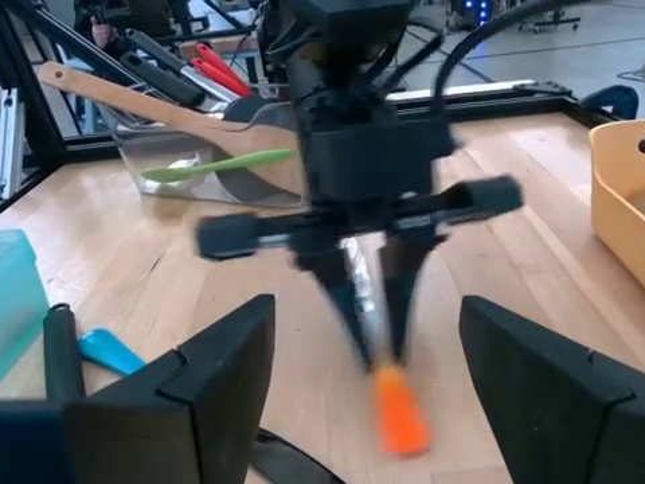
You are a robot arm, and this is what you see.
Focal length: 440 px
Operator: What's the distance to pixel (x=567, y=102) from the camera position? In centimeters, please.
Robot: roughly 57.2 cm
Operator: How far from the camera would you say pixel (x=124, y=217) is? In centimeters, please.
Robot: roughly 46.2 cm
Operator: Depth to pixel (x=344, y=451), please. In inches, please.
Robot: roughly 8.3 in
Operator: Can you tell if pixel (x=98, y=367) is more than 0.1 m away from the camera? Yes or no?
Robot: yes
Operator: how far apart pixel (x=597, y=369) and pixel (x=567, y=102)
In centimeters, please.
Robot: roughly 61.6 cm
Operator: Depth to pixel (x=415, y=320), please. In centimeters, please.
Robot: roughly 28.1 cm
